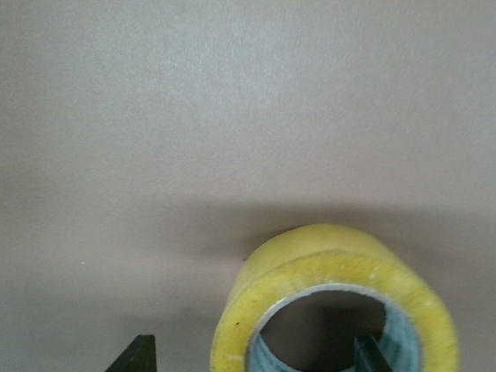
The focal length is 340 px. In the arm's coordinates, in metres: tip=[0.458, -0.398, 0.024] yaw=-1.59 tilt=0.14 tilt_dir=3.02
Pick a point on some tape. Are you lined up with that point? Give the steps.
Tape: at (308, 260)
Going straight down, the gripper lands at: (256, 342)
Gap right in the picture ≈ 0.024 m
Gap up in the picture ≈ 0.049 m
Picture right, in the arm's axes = (cos(yaw), sin(yaw)) = (cos(-1.59), sin(-1.59)) = (-0.019, -1.000)
Picture up, in the arm's axes = (-sin(yaw), cos(yaw)) = (1.000, -0.019)
Move = gap right * picture right + gap up * picture up = 0.024 * (-0.019, -1.000) + 0.049 * (1.000, -0.019) = (0.049, -0.025) m
Goal = tip + move = (0.458, -0.398) + (0.049, -0.025) = (0.507, -0.423) m
Length of the move = sqrt(0.049^2 + (-0.025)^2) = 0.055 m
Lined up (within 0.02 m)? 0.055 >= 0.02, so no
